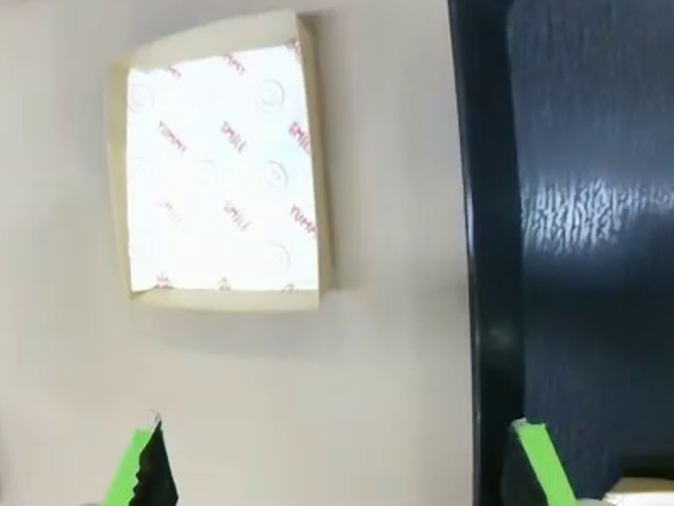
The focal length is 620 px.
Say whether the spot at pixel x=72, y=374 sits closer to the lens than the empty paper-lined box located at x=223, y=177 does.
No
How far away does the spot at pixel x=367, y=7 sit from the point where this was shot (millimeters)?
Around 282 mm
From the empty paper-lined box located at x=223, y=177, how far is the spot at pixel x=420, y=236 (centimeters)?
Around 11.2 cm
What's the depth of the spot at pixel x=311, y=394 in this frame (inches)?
Around 13.0 in
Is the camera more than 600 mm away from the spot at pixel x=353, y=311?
No
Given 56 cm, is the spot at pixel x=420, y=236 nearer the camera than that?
Yes
